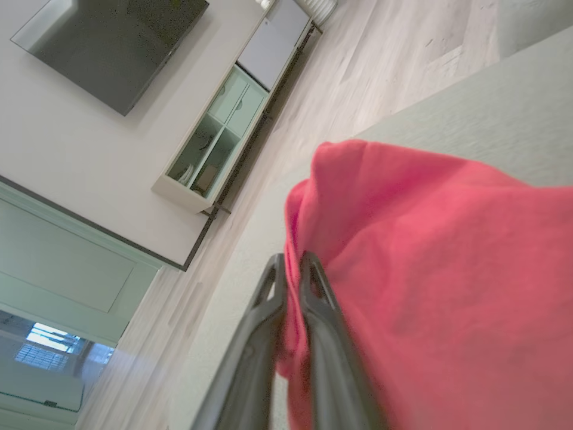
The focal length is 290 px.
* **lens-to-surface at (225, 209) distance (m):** 2.0
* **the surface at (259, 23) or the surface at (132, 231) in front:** surface at (132, 231)
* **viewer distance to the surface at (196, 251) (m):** 2.2
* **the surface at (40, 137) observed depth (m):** 1.8
